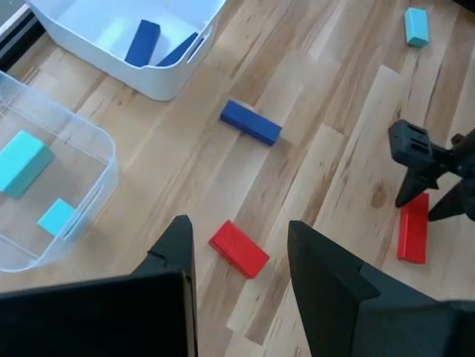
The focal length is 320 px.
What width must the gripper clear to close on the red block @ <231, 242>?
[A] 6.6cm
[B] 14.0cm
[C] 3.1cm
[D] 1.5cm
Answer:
[C]
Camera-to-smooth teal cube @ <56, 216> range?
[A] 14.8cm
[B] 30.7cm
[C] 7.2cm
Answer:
[B]
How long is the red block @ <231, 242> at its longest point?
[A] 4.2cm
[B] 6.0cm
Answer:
[B]
